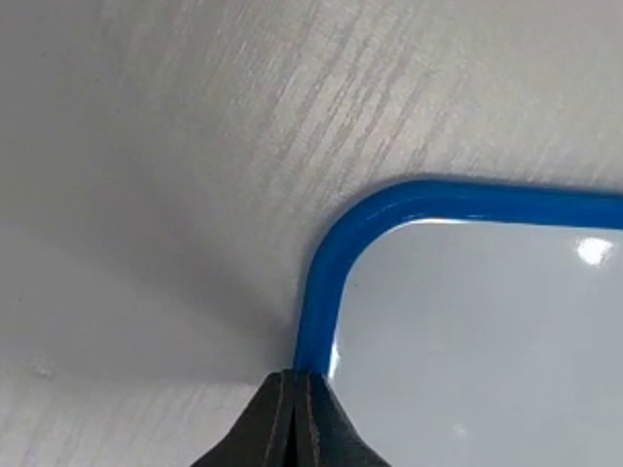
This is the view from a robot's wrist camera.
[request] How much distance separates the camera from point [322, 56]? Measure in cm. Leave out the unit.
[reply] 13.2
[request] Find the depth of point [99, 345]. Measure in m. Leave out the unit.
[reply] 0.141
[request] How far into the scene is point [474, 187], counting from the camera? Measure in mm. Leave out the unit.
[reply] 146
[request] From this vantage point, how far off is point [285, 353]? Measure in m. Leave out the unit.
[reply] 0.150
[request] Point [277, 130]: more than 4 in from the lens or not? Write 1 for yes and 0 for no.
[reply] 1
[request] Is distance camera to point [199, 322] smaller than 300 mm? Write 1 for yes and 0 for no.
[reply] 1
